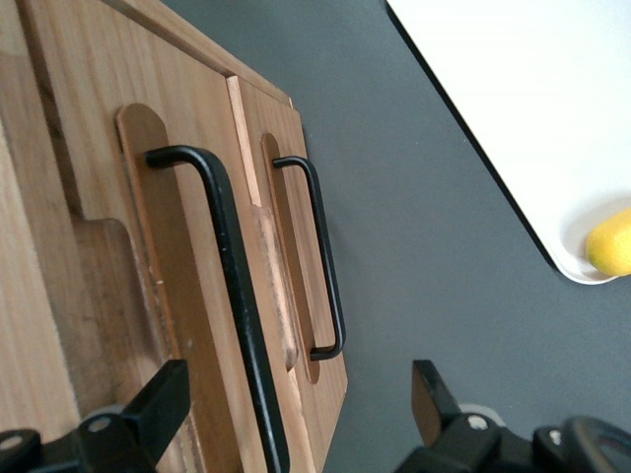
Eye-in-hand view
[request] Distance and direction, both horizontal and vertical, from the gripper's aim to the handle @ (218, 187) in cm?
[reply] left: 3.2 cm / up: 7.3 cm
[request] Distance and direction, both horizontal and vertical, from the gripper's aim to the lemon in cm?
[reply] right: 26.3 cm / up: 2.0 cm
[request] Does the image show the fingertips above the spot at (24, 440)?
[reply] yes
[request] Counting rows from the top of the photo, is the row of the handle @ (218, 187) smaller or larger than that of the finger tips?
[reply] smaller
